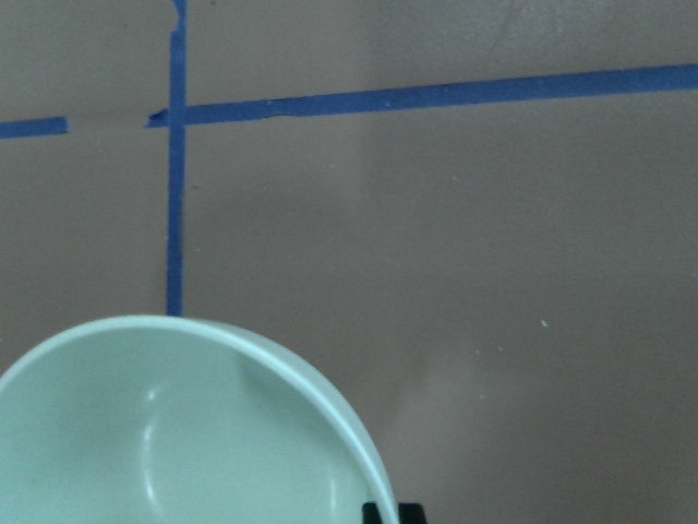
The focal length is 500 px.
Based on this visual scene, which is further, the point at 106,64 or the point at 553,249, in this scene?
the point at 106,64

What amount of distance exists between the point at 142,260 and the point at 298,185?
97 mm

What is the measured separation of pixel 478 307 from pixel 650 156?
9.4cm

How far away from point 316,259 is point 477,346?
3.33 inches

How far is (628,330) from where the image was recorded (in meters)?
0.21

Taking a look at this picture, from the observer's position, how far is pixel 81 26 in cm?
28.2

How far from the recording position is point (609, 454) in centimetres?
21.0

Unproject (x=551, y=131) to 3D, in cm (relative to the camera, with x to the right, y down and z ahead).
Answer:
(8.6, -5.5, 21.7)

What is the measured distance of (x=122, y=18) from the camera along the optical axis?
0.902ft

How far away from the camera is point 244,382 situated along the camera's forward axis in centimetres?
19.6

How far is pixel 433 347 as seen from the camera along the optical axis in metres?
0.23

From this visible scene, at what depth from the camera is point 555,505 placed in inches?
8.43

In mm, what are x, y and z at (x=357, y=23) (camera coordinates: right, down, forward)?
(3, -113, 240)

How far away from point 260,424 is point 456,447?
0.09 m

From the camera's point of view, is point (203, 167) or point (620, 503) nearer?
point (620, 503)

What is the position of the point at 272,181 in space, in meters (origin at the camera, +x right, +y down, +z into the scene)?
(-0.039, -0.039, 0.251)

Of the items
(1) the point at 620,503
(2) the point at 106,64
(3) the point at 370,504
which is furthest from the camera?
(2) the point at 106,64

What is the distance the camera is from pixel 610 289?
8.28 inches

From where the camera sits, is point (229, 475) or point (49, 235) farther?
point (49, 235)

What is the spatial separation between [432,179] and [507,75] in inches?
2.17

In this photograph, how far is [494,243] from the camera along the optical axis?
0.730 ft

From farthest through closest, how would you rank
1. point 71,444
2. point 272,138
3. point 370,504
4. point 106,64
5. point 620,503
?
point 106,64, point 272,138, point 620,503, point 71,444, point 370,504

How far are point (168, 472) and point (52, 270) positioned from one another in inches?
6.00
